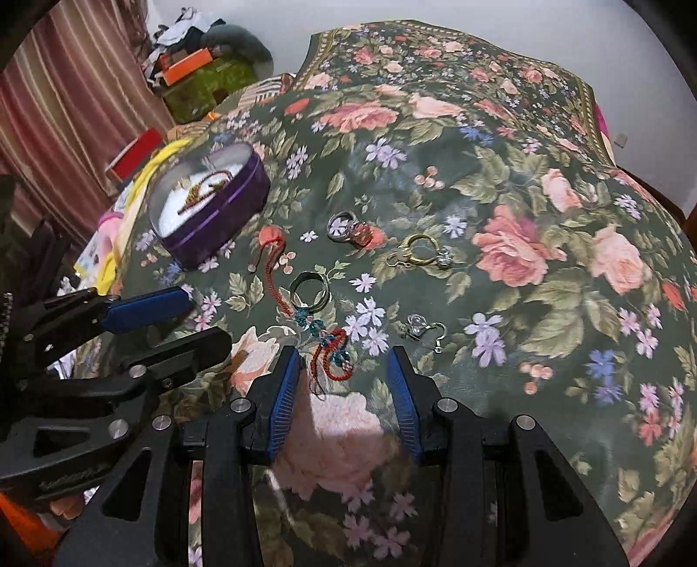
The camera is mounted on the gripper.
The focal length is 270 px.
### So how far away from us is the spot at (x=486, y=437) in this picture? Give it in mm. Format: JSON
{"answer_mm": 58}

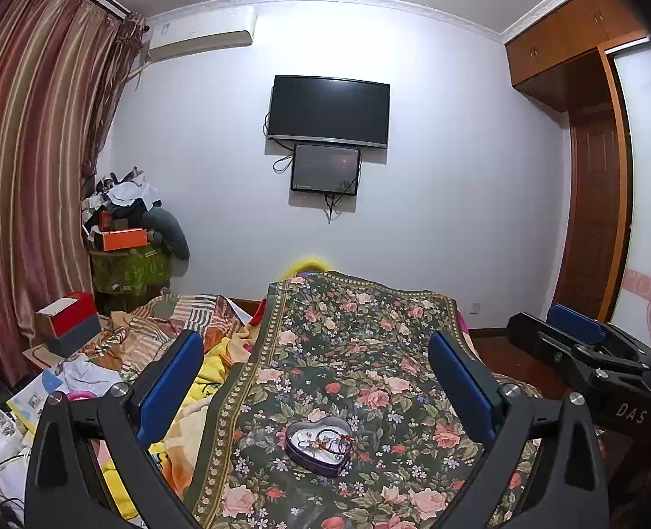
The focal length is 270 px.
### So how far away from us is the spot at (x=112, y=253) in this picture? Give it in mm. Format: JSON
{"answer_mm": 1197}

